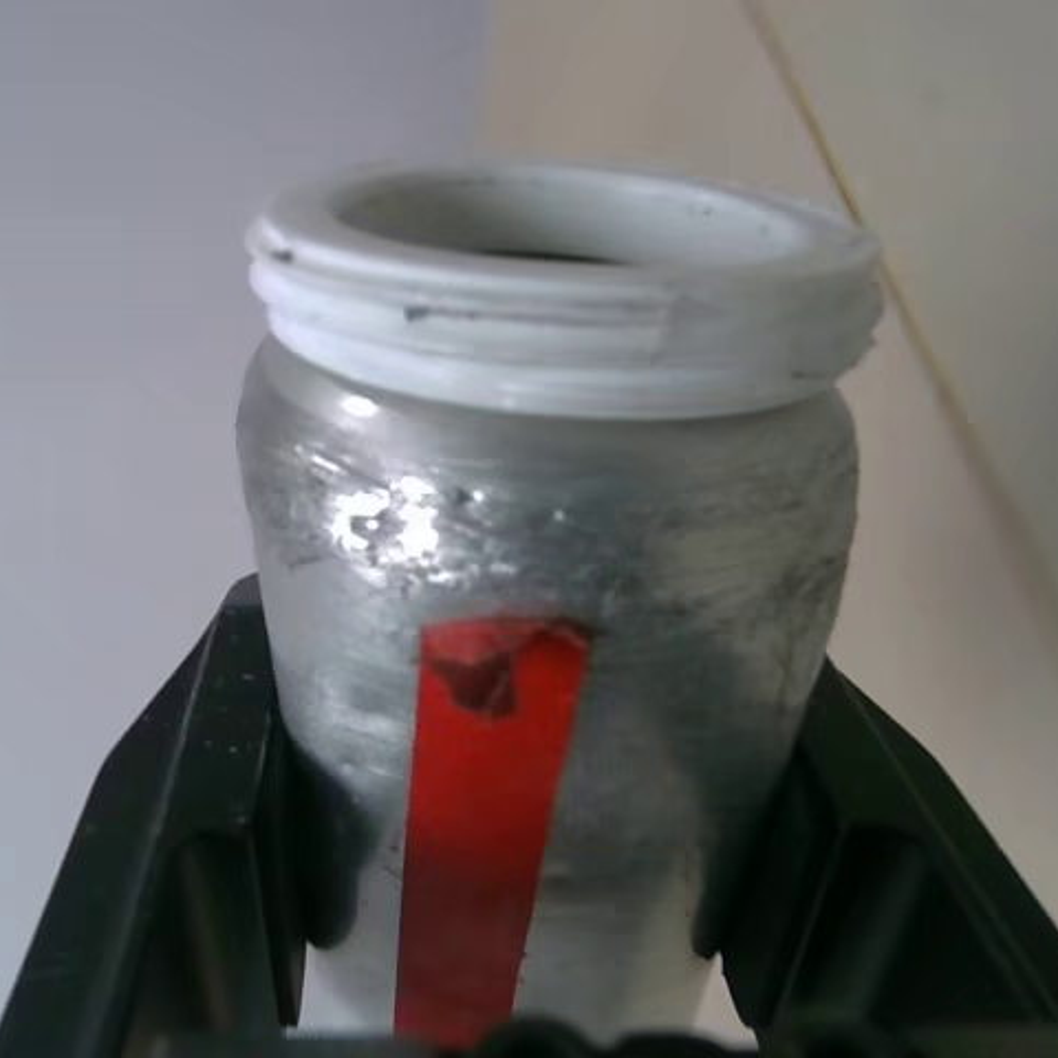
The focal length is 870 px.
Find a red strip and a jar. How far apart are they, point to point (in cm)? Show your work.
Red strip: pixel (455, 937), depth ≈ 6.5 cm
Jar: pixel (547, 457), depth ≈ 5.2 cm
Gap across the image ≈ 3.5 cm
Depth gap = 6.5 - 5.2 = 1.3 cm
Distance = sqrt(gap across the image^2 + depth gap^2) = sqrt(3.5^2 + 1.3^2) = 3.7 cm
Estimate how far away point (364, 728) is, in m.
0.060
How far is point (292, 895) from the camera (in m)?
0.068
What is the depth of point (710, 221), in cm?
6.5
